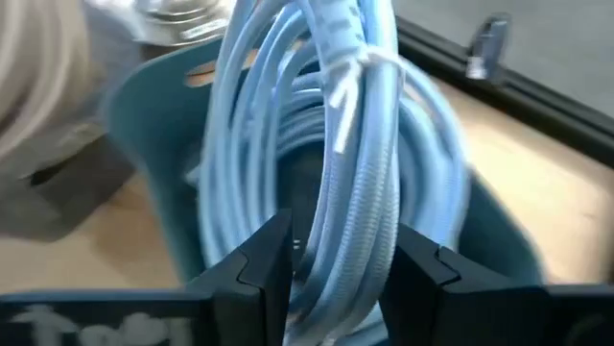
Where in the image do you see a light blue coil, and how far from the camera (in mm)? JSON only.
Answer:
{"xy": [346, 192], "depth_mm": 74}

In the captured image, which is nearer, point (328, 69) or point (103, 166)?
point (328, 69)

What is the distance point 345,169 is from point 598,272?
24.1 cm

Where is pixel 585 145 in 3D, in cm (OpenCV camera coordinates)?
(22.0, -2.0, 24.3)

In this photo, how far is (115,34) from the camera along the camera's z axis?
180 millimetres

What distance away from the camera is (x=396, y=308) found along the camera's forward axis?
8.3cm

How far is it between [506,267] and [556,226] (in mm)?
111

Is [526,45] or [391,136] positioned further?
[526,45]

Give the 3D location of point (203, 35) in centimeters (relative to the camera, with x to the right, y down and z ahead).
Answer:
(-8.1, -10.7, 24.5)

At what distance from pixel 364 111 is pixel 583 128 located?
0.265 m

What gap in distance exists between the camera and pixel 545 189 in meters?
0.234

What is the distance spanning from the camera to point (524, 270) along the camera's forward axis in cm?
14.0

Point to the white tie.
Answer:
(355, 71)

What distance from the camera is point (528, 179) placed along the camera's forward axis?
0.237 metres

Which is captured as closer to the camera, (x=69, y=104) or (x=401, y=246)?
(x=401, y=246)

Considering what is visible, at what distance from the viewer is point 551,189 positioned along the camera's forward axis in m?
0.234

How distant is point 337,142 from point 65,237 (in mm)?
221

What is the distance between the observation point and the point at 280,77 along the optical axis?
135 millimetres

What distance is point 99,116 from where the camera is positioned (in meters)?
0.169
